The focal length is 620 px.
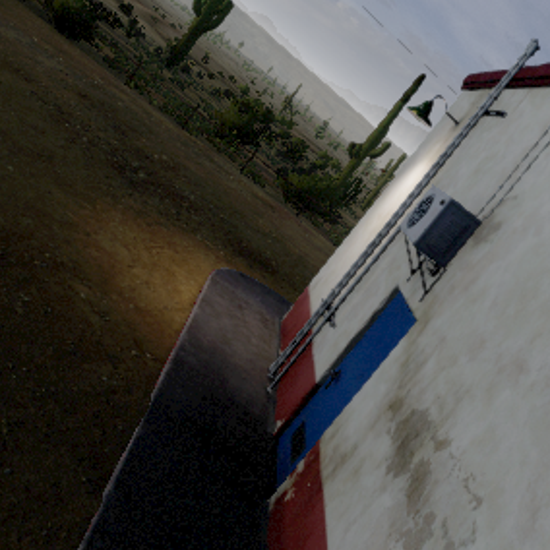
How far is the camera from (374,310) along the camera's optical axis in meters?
6.61

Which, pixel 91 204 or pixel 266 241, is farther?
pixel 266 241

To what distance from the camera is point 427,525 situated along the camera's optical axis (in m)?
3.52

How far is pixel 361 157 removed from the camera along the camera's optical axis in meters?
41.2

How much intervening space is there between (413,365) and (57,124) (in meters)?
9.05

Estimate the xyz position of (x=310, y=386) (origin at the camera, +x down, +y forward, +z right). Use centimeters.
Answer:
(121, 693, 45)

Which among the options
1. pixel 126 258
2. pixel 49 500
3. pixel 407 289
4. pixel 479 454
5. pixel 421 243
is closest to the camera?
pixel 479 454

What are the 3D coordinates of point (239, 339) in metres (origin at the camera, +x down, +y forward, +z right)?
(0.86, 8.72, -0.42)

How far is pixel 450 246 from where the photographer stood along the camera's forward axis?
5400 mm

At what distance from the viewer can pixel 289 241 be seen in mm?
16547

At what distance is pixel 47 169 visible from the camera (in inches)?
375

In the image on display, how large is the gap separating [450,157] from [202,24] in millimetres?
34446

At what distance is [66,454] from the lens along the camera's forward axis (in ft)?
16.1

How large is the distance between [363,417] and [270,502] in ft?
4.47

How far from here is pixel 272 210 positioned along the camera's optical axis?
64.7 feet

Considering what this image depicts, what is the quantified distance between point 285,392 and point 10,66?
369 inches

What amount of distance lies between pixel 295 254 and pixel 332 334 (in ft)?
26.8

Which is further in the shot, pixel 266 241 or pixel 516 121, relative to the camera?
pixel 266 241

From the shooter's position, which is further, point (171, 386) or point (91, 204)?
point (91, 204)

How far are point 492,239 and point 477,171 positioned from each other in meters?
1.66

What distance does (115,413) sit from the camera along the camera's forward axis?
568 centimetres

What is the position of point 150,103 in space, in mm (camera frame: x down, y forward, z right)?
(-6064, 22209, -4192)

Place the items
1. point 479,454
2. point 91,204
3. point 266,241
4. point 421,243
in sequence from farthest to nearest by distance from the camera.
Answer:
1. point 266,241
2. point 91,204
3. point 421,243
4. point 479,454
